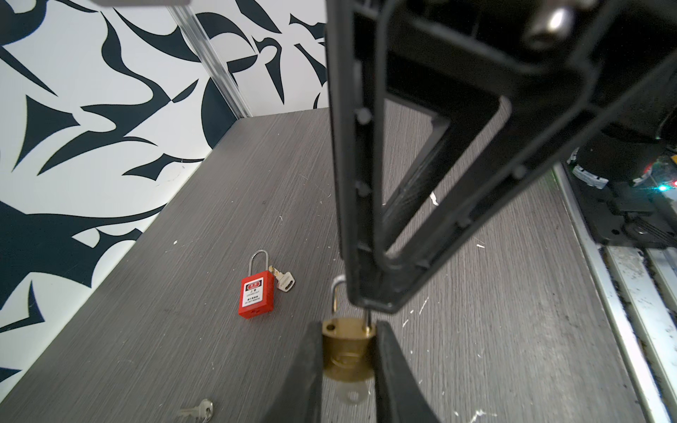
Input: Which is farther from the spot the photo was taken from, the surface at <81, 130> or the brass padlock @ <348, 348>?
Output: surface at <81, 130>
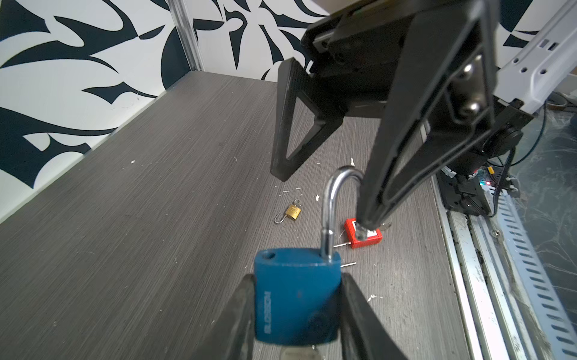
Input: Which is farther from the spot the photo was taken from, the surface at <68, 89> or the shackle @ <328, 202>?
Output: surface at <68, 89>
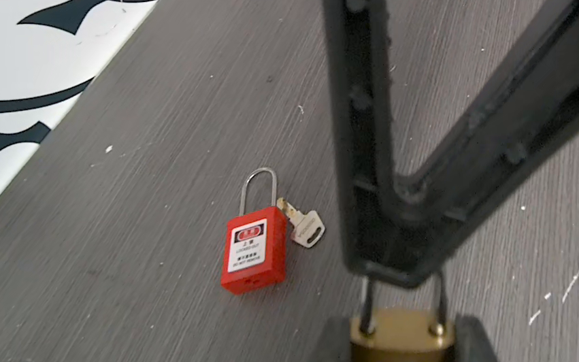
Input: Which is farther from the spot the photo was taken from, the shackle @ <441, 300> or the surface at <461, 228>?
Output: shackle @ <441, 300>
